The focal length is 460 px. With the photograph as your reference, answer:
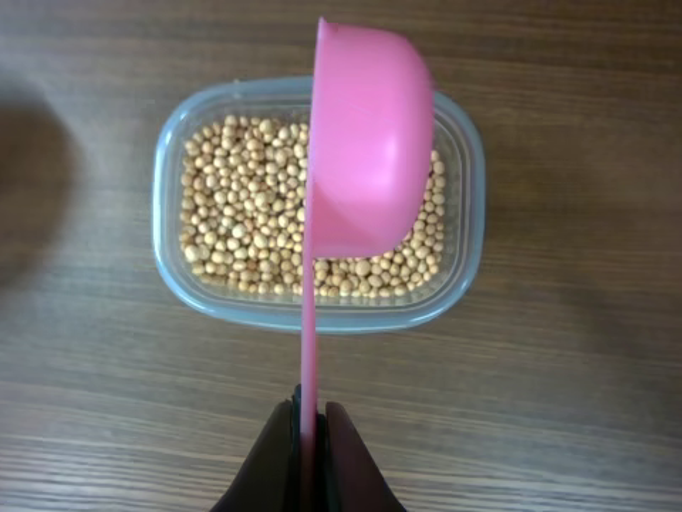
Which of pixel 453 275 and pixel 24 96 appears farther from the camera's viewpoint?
pixel 24 96

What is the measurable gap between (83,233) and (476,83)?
27.2cm

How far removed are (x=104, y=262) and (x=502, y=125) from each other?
27.0cm

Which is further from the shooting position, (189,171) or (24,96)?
(24,96)

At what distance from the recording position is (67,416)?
0.972 ft

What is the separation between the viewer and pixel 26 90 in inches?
11.57

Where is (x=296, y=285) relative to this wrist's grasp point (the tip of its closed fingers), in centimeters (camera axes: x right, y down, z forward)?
(-1.7, -2.0, 14.1)

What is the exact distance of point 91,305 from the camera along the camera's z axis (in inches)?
11.62

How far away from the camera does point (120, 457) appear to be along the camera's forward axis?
0.972 ft

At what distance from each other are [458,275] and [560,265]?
0.106 m

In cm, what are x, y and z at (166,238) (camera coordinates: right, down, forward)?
(-8.7, -0.9, 22.3)

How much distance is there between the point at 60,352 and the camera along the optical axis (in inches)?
11.64

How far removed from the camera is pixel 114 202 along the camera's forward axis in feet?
0.965

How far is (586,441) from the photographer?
0.293 meters

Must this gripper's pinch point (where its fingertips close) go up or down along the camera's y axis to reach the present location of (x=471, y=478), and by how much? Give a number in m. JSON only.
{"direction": "down", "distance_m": 0.105}

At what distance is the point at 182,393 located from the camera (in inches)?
11.62

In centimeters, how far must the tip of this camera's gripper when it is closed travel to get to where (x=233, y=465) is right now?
23.4

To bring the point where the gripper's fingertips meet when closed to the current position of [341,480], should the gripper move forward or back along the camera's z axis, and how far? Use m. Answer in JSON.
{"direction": "back", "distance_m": 0.032}

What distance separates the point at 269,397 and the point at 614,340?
21.7cm

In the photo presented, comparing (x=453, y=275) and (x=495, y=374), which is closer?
(x=453, y=275)

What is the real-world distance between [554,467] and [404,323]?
0.517 ft

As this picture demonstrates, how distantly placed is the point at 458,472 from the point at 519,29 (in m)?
0.279

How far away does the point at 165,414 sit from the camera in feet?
0.969

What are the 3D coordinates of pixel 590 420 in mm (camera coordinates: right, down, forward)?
(153, 101, 293)

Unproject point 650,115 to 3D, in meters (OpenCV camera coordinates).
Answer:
(0.187, -0.085, 0.290)
